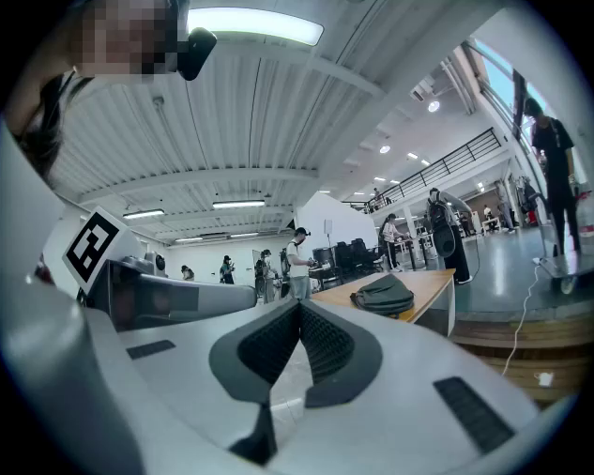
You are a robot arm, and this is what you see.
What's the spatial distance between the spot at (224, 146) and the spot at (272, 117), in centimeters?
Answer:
86.9 cm
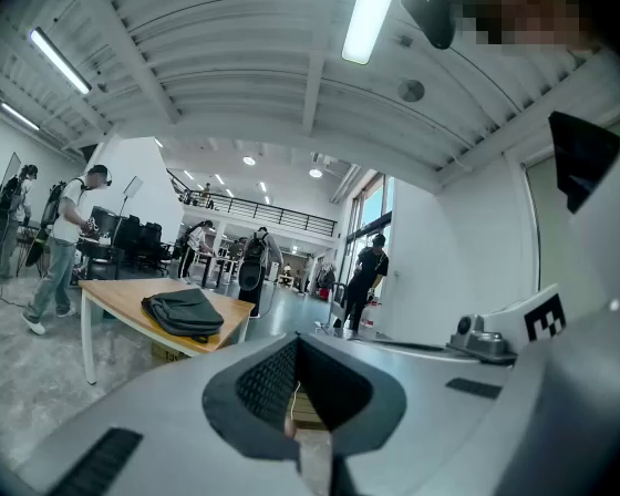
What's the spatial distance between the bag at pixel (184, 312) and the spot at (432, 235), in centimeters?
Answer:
287.5 cm
